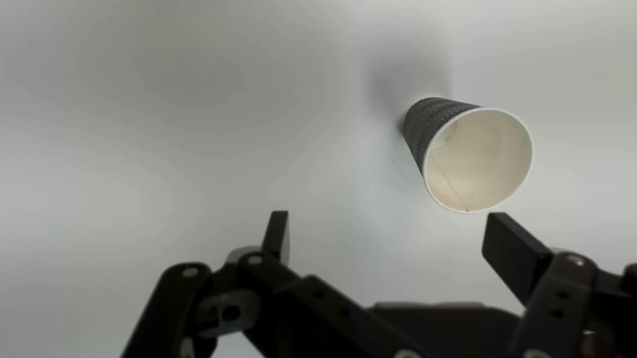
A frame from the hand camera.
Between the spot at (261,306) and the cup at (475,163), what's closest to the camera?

The spot at (261,306).

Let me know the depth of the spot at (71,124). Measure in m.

Around 0.400 meters.

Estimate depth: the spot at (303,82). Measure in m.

Around 0.390 meters.

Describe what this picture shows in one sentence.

A paper cup with a dark patterned outside and a pale inside stands on a plain light grey surface, with a black robot gripper at the bottom of the view.

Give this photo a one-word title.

Cup

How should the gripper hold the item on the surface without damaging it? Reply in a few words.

Gently, without crushing its sides

